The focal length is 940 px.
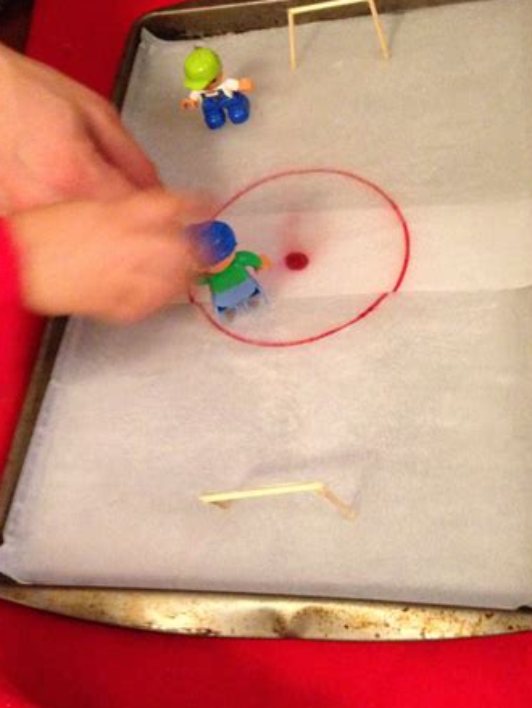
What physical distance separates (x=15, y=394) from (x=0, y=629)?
0.54 ft

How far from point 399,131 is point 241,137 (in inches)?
5.2

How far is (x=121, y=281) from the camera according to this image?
50 centimetres

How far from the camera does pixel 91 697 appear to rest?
0.58m

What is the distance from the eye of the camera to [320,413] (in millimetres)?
641

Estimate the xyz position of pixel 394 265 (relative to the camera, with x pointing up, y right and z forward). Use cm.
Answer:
(7, 9, 70)

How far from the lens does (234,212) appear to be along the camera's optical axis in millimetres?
752

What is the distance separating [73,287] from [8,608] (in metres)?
0.24

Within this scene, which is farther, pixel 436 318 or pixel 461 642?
pixel 436 318

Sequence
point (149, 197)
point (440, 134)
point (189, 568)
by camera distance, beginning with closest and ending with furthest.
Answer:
1. point (149, 197)
2. point (189, 568)
3. point (440, 134)

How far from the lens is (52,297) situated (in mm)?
487

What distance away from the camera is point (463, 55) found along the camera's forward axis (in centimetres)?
78

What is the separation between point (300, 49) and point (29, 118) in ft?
1.11

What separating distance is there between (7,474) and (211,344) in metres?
0.17

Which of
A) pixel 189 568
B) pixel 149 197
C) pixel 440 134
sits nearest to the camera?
pixel 149 197

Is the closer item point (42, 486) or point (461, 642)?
point (461, 642)

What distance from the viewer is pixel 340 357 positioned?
2.17 feet

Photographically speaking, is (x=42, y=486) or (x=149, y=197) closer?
(x=149, y=197)

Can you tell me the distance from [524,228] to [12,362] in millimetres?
368

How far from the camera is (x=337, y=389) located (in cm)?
65

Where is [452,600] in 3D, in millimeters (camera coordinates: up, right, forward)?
(-142, 107, 555)

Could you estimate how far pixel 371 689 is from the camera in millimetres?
548

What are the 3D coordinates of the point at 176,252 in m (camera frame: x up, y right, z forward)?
(0.05, -0.05, 0.51)
